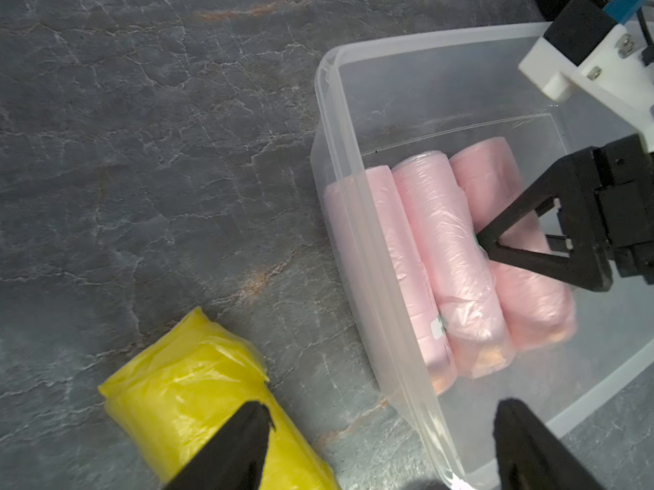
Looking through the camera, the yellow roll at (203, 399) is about 14.8 cm away.
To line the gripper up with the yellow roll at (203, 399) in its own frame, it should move 7.6 cm to the left and 4.2 cm down.
